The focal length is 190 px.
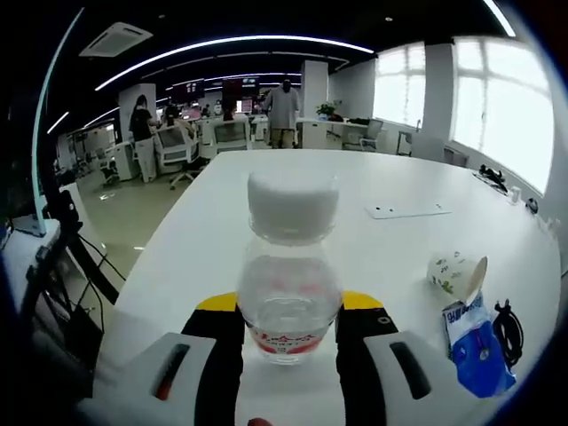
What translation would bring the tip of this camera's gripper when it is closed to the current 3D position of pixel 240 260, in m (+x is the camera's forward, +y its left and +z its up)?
(0.136, 0.068, -0.022)

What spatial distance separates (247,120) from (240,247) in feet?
6.577

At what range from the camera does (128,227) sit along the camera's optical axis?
152.5 cm

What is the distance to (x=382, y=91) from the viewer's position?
3354mm

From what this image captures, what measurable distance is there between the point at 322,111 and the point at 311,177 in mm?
3711

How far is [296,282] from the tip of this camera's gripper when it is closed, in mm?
56

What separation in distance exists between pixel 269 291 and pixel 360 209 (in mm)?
357

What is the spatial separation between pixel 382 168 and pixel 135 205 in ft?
9.181

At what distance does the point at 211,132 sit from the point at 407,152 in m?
3.118

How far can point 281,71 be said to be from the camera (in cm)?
489.1

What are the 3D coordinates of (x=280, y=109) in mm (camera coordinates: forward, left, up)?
(2329, 119, 1400)

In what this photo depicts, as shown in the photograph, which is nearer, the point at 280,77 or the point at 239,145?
the point at 239,145

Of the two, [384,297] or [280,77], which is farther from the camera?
[280,77]

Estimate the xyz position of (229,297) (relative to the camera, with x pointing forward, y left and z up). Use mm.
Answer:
(96, 35, -50)

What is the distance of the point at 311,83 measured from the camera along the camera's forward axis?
474.6 centimetres

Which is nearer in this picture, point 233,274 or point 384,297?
point 384,297

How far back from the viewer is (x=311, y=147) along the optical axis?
301.3cm

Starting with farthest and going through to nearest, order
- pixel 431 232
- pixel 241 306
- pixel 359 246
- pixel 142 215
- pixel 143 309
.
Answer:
pixel 142 215, pixel 431 232, pixel 359 246, pixel 143 309, pixel 241 306

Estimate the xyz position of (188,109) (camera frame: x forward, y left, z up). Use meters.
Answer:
(2.475, 1.688, 1.694)

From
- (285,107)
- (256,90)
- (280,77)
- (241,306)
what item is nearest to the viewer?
(241,306)

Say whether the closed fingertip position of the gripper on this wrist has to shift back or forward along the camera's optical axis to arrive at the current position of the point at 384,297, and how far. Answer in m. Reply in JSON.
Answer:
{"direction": "forward", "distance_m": 0.077}

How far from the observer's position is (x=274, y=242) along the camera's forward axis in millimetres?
65

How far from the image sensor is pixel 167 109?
1802 mm

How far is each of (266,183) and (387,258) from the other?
10.74 inches

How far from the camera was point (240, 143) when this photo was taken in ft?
6.723

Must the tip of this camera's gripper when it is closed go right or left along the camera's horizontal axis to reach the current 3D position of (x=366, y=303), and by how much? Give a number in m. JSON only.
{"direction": "right", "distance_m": 0.043}

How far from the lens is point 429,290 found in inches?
7.74
